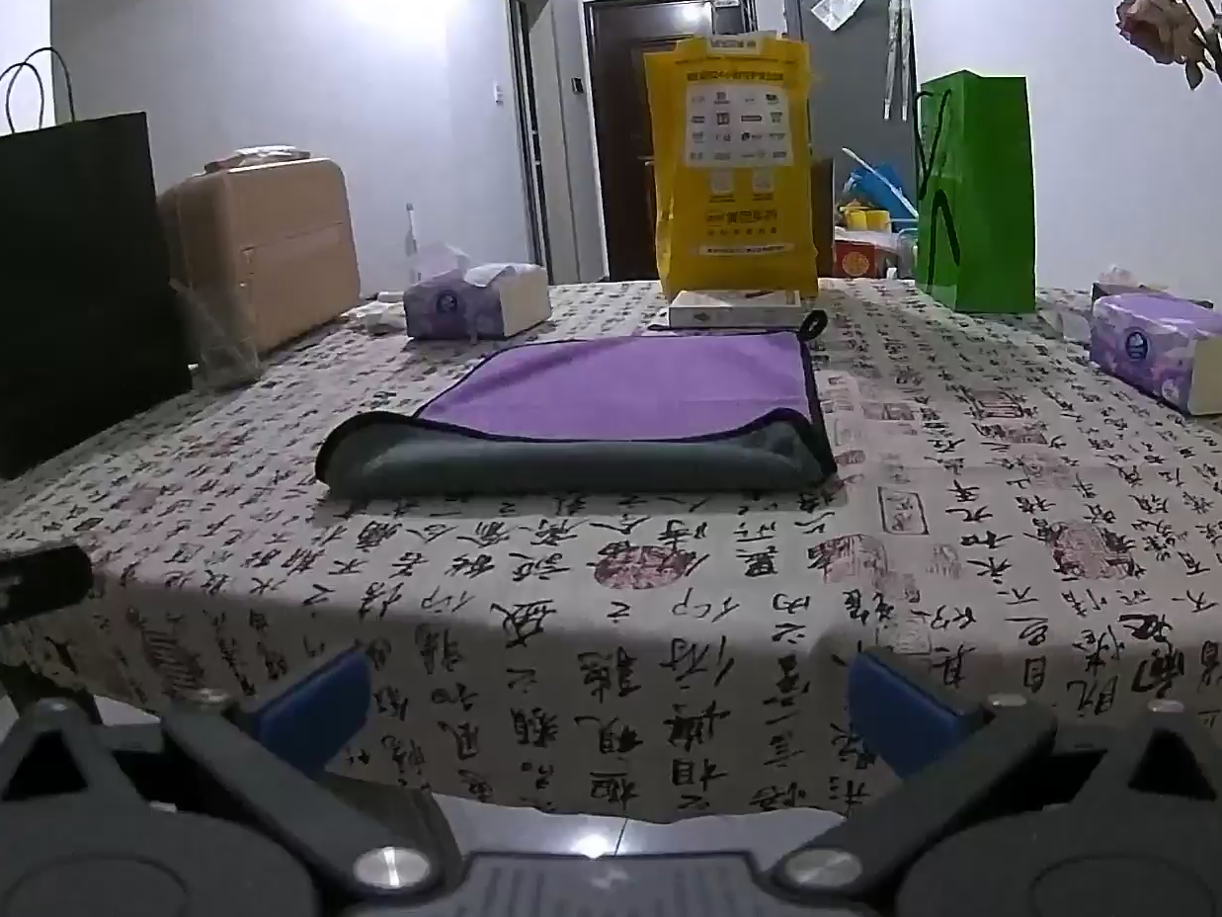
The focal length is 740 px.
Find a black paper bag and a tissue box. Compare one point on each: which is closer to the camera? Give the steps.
Black paper bag: pixel (46, 259), depth ≈ 52.4 cm
Tissue box: pixel (502, 299), depth ≈ 72.2 cm
Compare the depths: 52.4 < 72.2
Closer: black paper bag
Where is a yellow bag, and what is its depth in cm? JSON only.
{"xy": [727, 99], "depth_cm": 69.3}
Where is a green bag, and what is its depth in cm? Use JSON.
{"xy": [974, 214], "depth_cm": 67.2}
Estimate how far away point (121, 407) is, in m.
0.633
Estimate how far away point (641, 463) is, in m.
0.382
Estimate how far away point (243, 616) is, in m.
0.322
